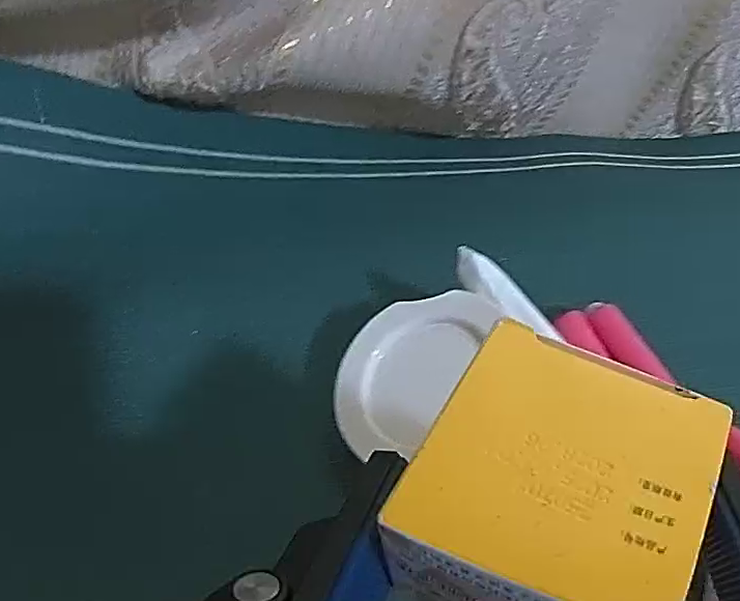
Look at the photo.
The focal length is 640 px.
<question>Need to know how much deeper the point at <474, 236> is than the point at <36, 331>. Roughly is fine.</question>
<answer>5 cm</answer>
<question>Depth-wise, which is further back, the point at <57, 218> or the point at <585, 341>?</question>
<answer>The point at <57, 218></answer>
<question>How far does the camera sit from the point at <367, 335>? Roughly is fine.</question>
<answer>23 cm</answer>
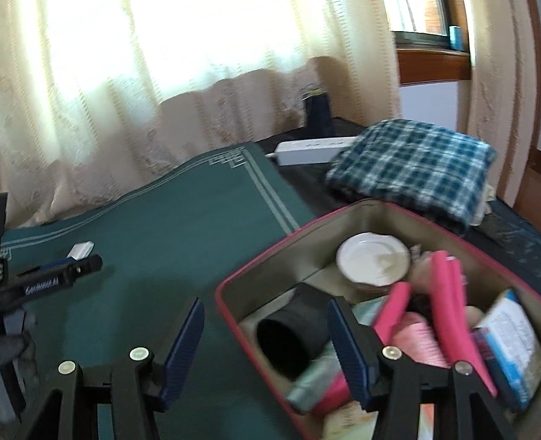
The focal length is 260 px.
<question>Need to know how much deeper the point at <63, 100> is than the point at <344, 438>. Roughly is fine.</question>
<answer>25 cm</answer>
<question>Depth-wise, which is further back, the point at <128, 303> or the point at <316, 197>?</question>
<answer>The point at <316, 197></answer>
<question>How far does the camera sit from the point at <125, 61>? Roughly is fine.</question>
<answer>36 cm</answer>
